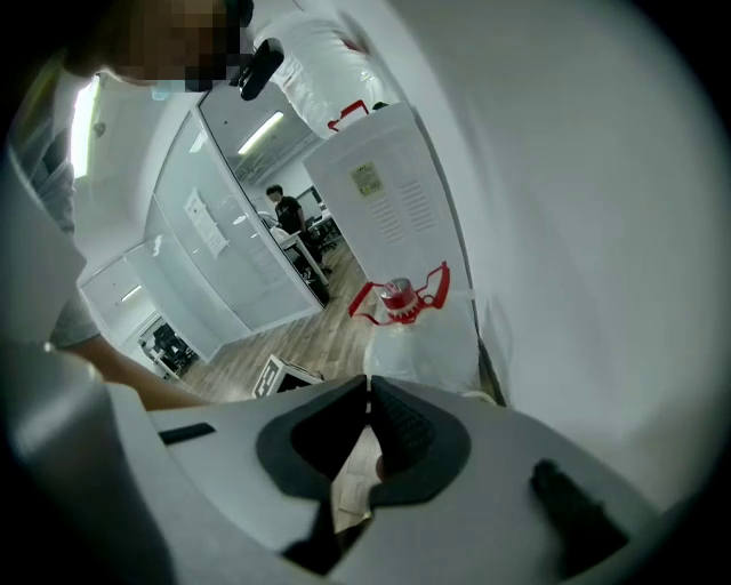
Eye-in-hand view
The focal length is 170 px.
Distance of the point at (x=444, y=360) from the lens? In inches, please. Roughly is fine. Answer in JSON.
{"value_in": 12}
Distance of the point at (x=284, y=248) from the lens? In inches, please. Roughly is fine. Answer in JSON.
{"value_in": 67}
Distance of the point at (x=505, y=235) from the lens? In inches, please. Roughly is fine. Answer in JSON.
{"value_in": 7}
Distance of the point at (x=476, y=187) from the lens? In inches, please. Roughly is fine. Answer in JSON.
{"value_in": 8}
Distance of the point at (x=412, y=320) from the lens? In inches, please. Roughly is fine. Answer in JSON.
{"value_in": 12}
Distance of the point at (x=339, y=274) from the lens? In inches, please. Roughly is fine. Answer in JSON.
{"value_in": 90}
